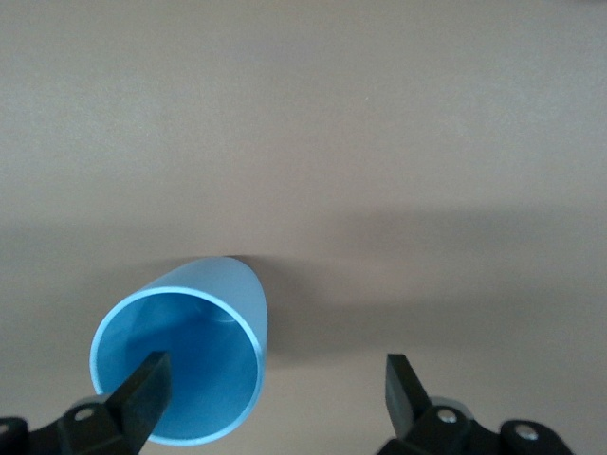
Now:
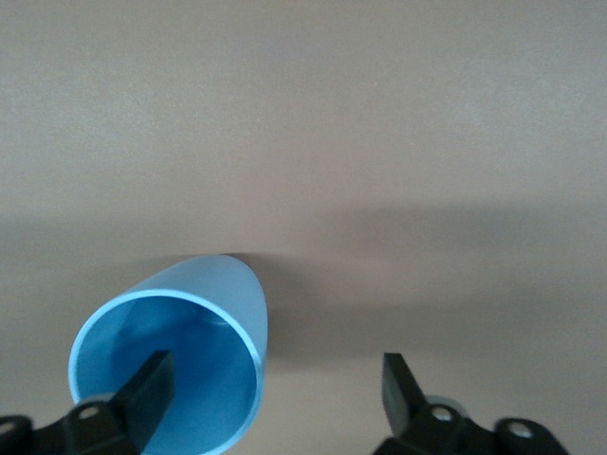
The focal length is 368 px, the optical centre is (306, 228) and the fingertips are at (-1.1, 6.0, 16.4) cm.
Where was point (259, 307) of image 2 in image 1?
[260, 305]
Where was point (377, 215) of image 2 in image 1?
[370, 219]
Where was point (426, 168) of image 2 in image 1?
[415, 175]
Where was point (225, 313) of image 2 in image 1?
[230, 308]
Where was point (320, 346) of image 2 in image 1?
[318, 342]
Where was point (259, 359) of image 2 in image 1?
[261, 351]
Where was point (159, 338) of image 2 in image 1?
[170, 334]
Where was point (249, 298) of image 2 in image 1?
[252, 296]
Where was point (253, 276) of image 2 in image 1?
[255, 277]
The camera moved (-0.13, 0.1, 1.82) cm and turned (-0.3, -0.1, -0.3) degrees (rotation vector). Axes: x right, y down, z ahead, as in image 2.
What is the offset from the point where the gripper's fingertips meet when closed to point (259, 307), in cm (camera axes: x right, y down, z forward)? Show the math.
Match in image 1: (260, 305)
Lens distortion: small
Without the rotation = (260, 305) rotated by (0.3, 0.1, 0.3) degrees = (260, 303)
Parallax in y = 303 − 307 = -4 px, too small to triangulate
Depth by eye ≈ 19.7 cm
Right of the camera = (x − centre x) × depth / focal length = (259 − 306) × 19.7 / 368 = -2.5 cm
Down from the camera = (y − centre y) × depth / focal length = (307 − 228) × 19.7 / 368 = 4.2 cm
From the fingertips = (right, down, depth) − fingertips = (-2.5, 4.2, 19.7) − (-1.1, 6.0, 16.4) = (-1.4, -1.8, 3.3) cm
If I closed now, would that point be between the fingertips? no
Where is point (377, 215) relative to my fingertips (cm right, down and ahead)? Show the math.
Match in image 1: (370, 219)
Lens distortion: small
Without the rotation = (370, 219) rotated by (0.3, 0.1, 0.3) degrees = (371, 217)
Parallax in x = 371 − 377 = -6 px, too small to triangulate
Depth by eye ≈ 24.1 cm
Right of the camera = (x − centre x) × depth / focal length = (377 − 306) × 24.1 / 368 = 4.6 cm
Down from the camera = (y − centre y) × depth / focal length = (215 − 228) × 24.1 / 368 = -0.9 cm
From the fingertips = (right, down, depth) − fingertips = (4.6, -0.9, 24.1) − (-1.1, 6.0, 16.4) = (5.7, -6.9, 7.7) cm
If I closed now, would that point be between the fingertips? no
